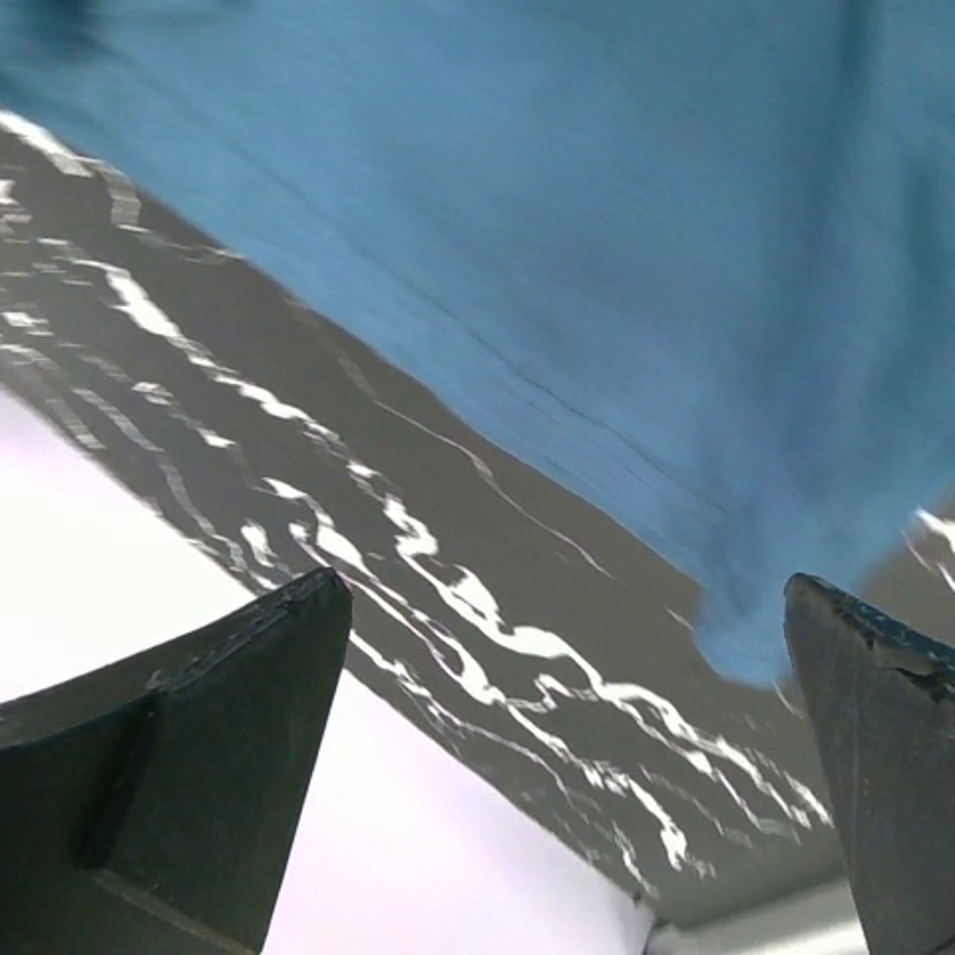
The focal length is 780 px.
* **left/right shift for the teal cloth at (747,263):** 3.9 cm right
